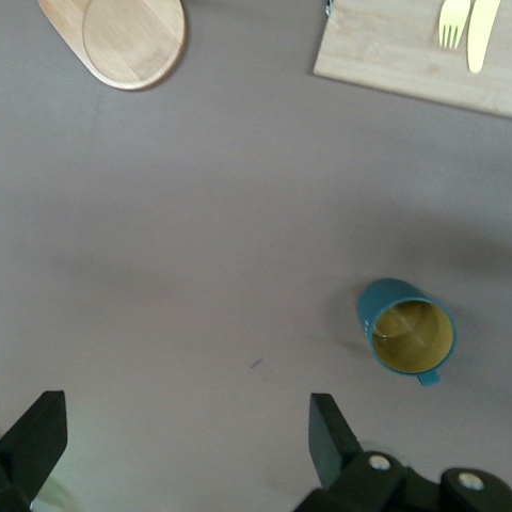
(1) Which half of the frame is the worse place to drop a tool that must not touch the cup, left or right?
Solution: Right
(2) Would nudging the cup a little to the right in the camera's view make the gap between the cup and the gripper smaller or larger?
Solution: Larger
